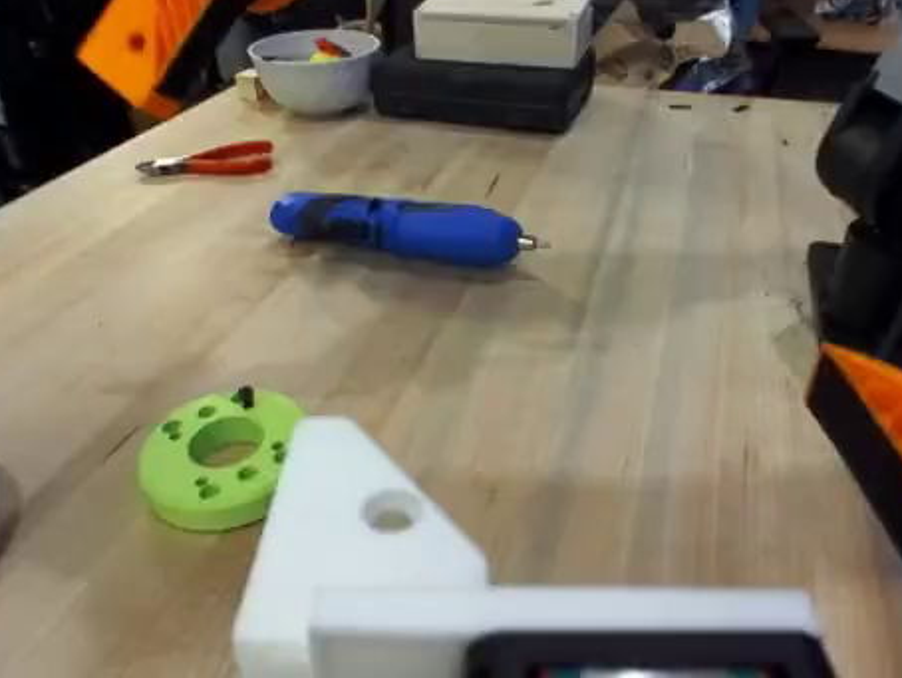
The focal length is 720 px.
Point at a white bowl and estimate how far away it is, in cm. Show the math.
Position in the image: (322, 88)
Opposite edges: (257, 72), (368, 72)
Size in pixels = 368 - 257 = 111 px
True size ≈ 12.4 cm
Depth = focal length · true size / size in pixels = 720 · 12.4 / 111 = 80.4 cm
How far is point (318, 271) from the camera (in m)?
0.56
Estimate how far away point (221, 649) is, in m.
0.30
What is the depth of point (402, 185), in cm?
69.1
